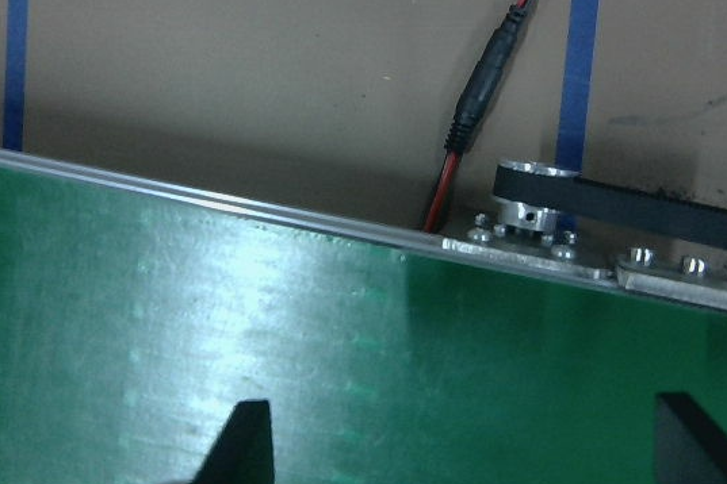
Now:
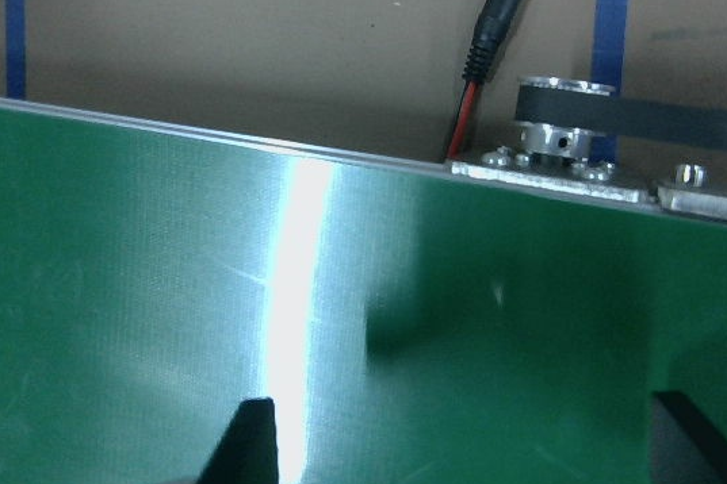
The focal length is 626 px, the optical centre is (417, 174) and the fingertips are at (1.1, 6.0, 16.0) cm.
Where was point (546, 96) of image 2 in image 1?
[521, 179]
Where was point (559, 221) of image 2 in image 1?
[532, 293]
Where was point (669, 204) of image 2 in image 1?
[624, 283]
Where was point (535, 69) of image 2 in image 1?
[509, 145]
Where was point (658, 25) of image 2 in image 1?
[615, 111]
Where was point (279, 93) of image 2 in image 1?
[274, 152]
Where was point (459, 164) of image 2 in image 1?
[450, 240]
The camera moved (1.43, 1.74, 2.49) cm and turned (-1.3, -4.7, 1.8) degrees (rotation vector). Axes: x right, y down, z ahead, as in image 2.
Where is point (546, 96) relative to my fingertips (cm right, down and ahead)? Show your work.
In image 1: (521, 179)
Lens distortion: small
Without the rotation = (521, 179) rotated by (1.3, 4.7, -1.8) degrees = (575, 161)
Parallax in y = 161 - 96 = 65 px
Pixels from centre = 161 - 174 = -13 px
Depth = (focal length * move down - pixels from centre * move ahead) / parallax = (626 * 1.74 - (-13) * 2.49) / 65 = (1089.24 - (-32.37)) / 65 = 1121.61 / 65 = 17.3 cm
Right of the camera = (x - centre x) * depth / focal length = (546 - 417) * 17.3 / 626 = 3.6 cm
Down from the camera = (y - centre y) * depth / focal length = (96 - 174) * 17.3 / 626 = -2.2 cm
From the fingertips = (right, down, depth) - fingertips = (3.6, -2.2, 17.3) - (1.1, 6.0, 16.0) = (2.5, -8.2, 1.3) cm
Between the fingers? no
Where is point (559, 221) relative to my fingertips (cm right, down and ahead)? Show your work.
In image 1: (532, 293)
Lens distortion: small
Without the rotation = (532, 293) rotated by (1.3, 4.7, -1.8) degrees = (589, 276)
Parallax in y = 276 - 221 = 55 px
Pixels from centre = 276 - 174 = 102 px
Depth = (focal length * move down - pixels from centre * move ahead) / parallax = (626 * 1.74 - 102 * 2.49) / 55 = (1089.24 - 253.98) / 55 = 835.26 / 55 = 15.2 cm
Right of the camera = (x - centre x) * depth / focal length = (559 - 417) * 15.2 / 626 = 3.4 cm
Down from the camera = (y - centre y) * depth / focal length = (221 - 174) * 15.2 / 626 = 1.1 cm
From the fingertips = (right, down, depth) - fingertips = (3.4, 1.1, 15.2) - (1.1, 6.0, 16.0) = (2.3, -4.9, -0.8) cm
Between the fingers? no
